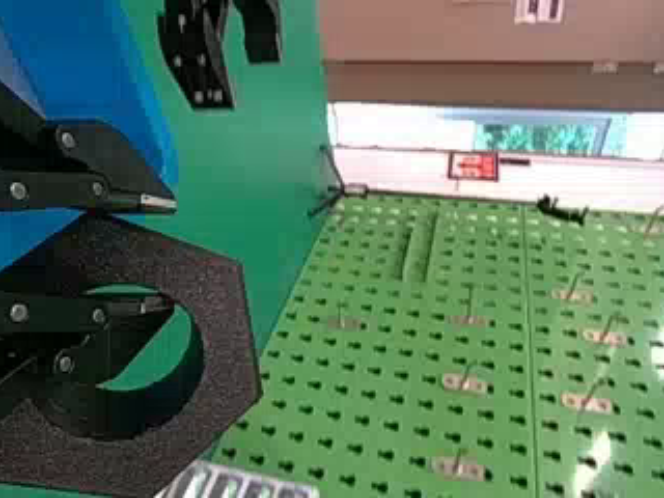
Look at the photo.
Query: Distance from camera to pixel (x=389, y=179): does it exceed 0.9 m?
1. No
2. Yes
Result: 2
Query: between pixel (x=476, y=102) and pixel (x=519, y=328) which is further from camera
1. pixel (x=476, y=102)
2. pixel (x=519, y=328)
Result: 1
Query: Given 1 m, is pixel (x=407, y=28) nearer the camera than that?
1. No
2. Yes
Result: 1
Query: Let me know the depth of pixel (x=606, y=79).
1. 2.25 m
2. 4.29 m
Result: 1
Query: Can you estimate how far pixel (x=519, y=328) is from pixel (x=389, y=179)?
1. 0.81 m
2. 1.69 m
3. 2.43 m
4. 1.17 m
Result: 1
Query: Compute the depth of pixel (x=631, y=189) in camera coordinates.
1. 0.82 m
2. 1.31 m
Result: 2
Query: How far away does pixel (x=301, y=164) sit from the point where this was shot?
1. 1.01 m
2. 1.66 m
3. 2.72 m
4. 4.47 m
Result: 1
